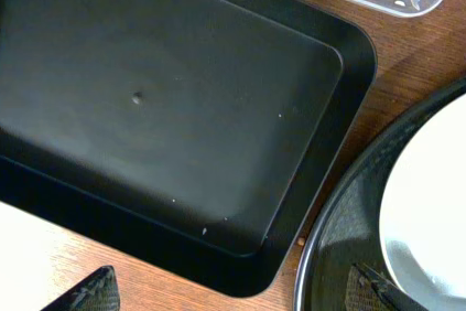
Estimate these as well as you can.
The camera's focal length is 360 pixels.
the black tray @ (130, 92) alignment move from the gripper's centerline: 2.9 in left / 0.1 in up
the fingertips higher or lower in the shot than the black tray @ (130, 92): lower
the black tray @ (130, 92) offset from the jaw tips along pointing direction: 7.0 in
